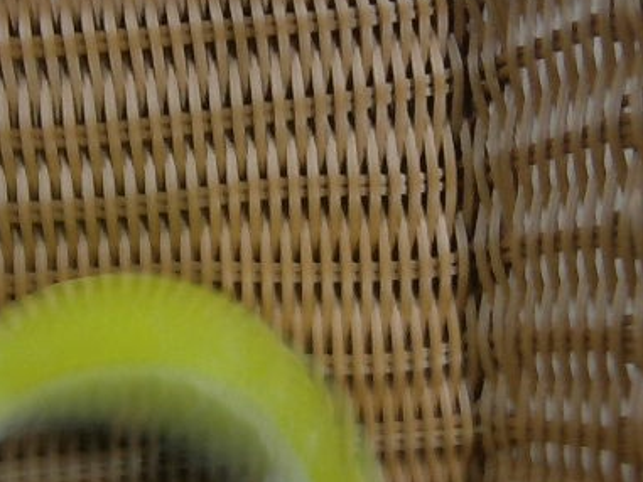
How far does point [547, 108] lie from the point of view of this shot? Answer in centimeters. about 19.2 centimeters
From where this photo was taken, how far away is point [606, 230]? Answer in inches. about 7.0 inches
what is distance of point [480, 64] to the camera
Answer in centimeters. about 20.9 centimeters
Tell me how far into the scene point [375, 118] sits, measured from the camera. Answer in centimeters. about 21.0 centimeters
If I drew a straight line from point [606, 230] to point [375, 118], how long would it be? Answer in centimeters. about 6.5 centimeters
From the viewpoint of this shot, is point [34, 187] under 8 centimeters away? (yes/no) no
